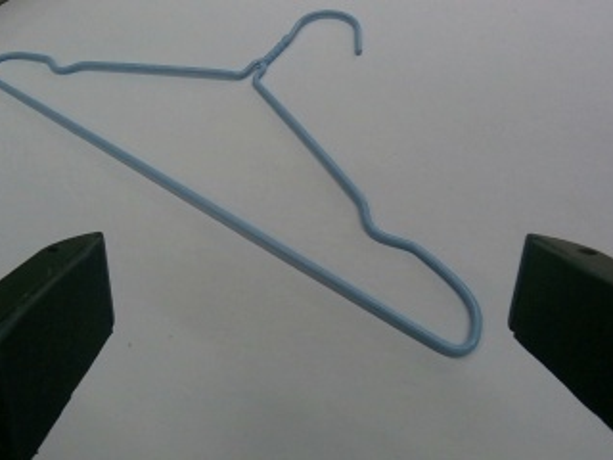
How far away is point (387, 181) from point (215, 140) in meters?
0.109

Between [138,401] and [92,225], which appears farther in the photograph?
[92,225]

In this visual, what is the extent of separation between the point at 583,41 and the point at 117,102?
0.325 meters

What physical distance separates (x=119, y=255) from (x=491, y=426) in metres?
0.191

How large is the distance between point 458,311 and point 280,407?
9.2 cm

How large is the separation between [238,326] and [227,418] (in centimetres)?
4.0

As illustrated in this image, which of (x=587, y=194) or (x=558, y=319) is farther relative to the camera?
(x=587, y=194)

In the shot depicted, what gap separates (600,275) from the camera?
0.255 ft

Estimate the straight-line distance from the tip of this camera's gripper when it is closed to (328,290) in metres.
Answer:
0.095

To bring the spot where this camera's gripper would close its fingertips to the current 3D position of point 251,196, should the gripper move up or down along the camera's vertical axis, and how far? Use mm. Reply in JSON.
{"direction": "up", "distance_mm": 28}

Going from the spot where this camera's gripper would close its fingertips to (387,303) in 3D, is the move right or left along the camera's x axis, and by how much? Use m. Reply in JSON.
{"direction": "right", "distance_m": 0.039}

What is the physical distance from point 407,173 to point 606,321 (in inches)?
6.77

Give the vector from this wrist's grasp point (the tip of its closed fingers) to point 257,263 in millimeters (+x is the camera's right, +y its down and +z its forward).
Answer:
(-24, 9, 100)

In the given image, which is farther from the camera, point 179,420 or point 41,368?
point 179,420

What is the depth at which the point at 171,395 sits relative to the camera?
178mm

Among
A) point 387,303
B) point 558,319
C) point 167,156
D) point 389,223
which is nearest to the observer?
point 558,319

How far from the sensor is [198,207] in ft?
0.762

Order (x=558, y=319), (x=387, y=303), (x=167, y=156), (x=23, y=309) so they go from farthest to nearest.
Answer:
(x=167, y=156) → (x=387, y=303) → (x=558, y=319) → (x=23, y=309)

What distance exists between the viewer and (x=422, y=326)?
19.4 cm

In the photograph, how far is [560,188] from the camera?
0.234 m

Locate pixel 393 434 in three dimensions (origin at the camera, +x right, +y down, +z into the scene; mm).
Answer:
(35, 82, 170)

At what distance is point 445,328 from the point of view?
19.4 centimetres

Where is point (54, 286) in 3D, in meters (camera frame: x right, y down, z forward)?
(-0.043, 0.010, 0.067)

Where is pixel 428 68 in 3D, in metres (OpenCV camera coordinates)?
(0.082, -0.111, 0.291)

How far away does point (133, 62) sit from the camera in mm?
306

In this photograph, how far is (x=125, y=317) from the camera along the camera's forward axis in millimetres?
198

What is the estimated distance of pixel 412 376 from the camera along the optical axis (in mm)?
182
